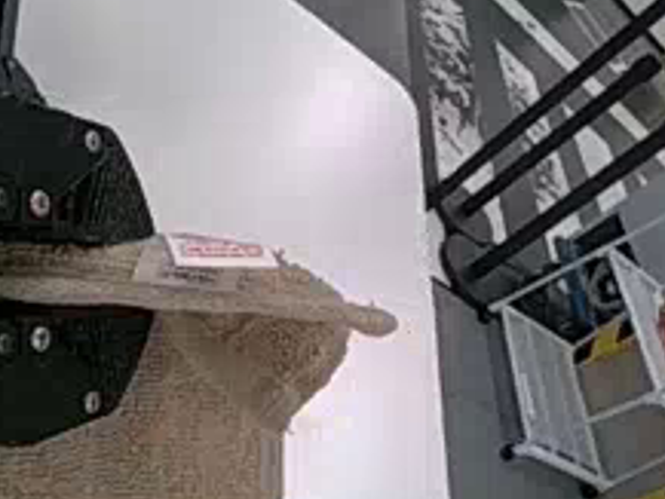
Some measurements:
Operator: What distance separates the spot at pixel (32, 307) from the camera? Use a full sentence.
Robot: The spot at pixel (32, 307) appears at a camera distance of 17.7 centimeters.
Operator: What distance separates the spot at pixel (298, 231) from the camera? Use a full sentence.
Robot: The spot at pixel (298, 231) appears at a camera distance of 49.4 centimeters.
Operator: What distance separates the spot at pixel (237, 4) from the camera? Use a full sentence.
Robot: The spot at pixel (237, 4) appears at a camera distance of 61.8 centimeters.
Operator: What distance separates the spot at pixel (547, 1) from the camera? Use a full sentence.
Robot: The spot at pixel (547, 1) appears at a camera distance of 648.5 centimeters.
